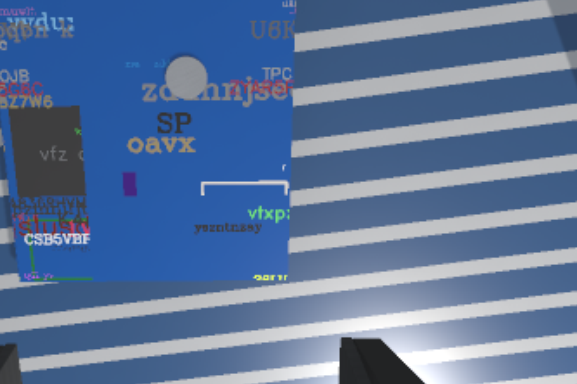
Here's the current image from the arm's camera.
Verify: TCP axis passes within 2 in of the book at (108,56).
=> no
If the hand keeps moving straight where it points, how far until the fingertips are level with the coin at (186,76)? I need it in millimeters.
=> 187 mm ahead.
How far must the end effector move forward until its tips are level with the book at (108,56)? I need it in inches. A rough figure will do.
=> 7 in.
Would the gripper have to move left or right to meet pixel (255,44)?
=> Right, judging by the image.
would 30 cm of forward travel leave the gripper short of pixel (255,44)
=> no
